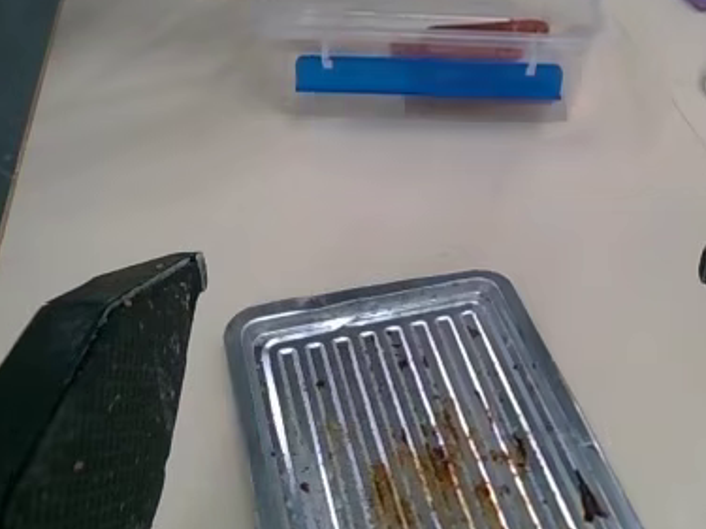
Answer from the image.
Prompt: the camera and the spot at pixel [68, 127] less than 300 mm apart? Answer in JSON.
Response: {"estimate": false}

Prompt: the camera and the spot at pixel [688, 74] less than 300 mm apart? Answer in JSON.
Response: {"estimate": false}

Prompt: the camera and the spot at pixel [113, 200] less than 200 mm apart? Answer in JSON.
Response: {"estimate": false}

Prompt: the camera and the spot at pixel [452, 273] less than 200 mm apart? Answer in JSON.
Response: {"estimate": false}

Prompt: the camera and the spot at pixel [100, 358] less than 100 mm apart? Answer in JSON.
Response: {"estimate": true}

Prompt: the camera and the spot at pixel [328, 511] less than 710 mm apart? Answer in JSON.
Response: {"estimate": true}

